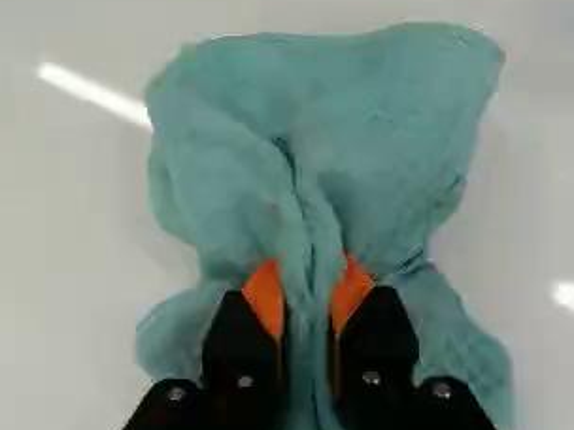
I want to know how far the surface at [104, 268] is from the camera.
=> Roughly 21.9 cm.
What's the distance from my viewpoint to the surface at [514, 53]?
=> Depth: 25.3 cm.
the camera and the surface at [53, 85] more than 49 cm apart? Reply YES or NO.
=> NO
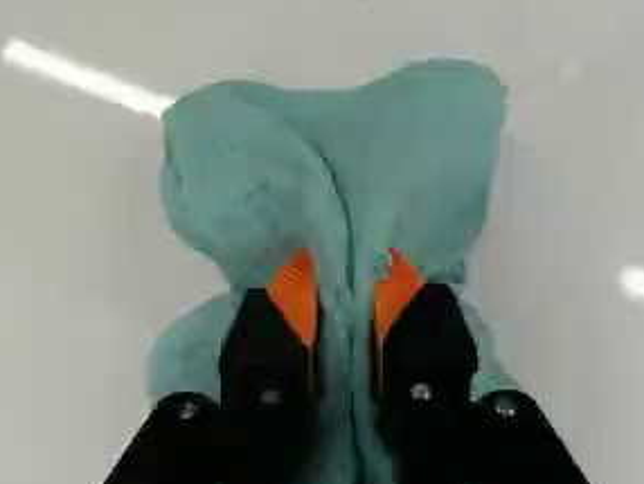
I want to know how far the surface at [1, 61] is from the camera.
=> Roughly 31.3 cm.
What's the distance from my viewpoint to the surface at [170, 257]?
=> Depth: 27.2 cm.
the camera and the surface at [118, 282] more than 70 cm apart? Reply YES or NO.
=> NO
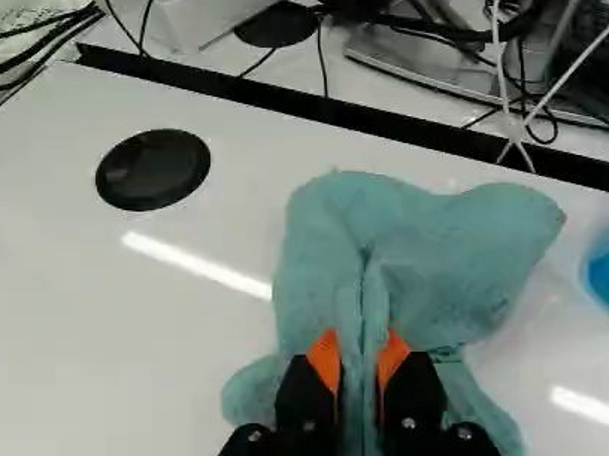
I want to know how far the surface at [172, 420] is from the camera.
=> Roughly 19.6 cm.
What's the distance from my viewpoint to the surface at [318, 130]?
=> Depth: 32.6 cm.
the camera and the surface at [5, 170] more than 60 cm apart? Reply YES or NO.
=> NO
